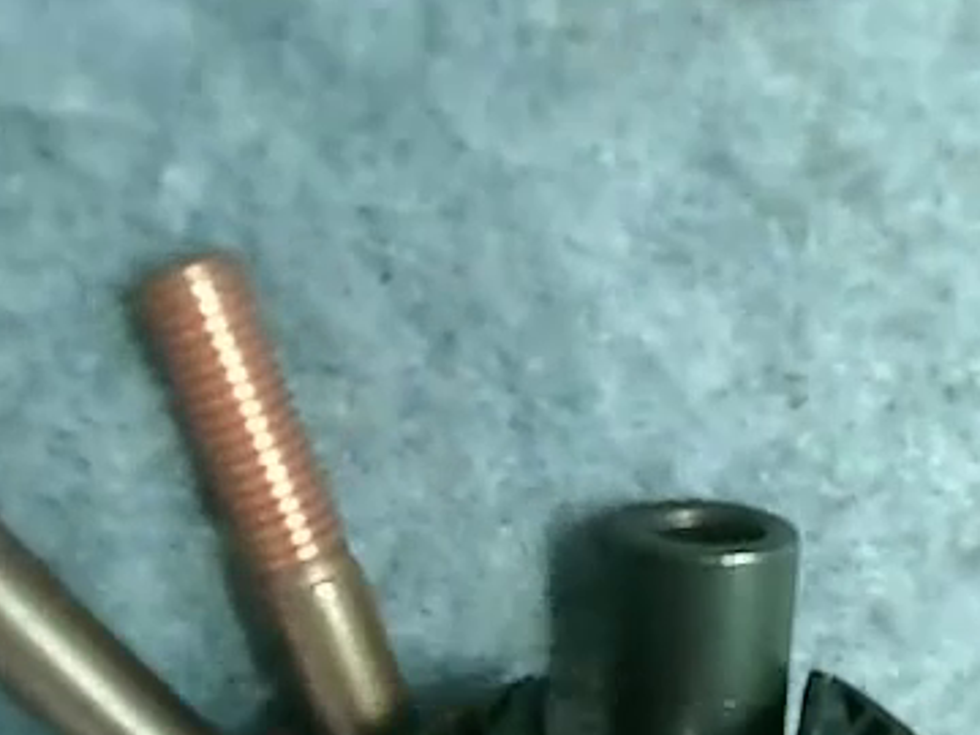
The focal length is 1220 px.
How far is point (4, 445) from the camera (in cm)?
10.7
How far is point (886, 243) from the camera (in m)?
0.12
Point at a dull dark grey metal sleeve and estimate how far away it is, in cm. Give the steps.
Location: (703, 570)
Opposite edges: (611, 692), (785, 692)
Size in the image = 785 - 611 = 174 px
True size ≈ 1.6 cm
Distance = focal length × true size / size in the image = 1220 × 1.6 / 174 = 11.2 cm
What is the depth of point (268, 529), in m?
0.11
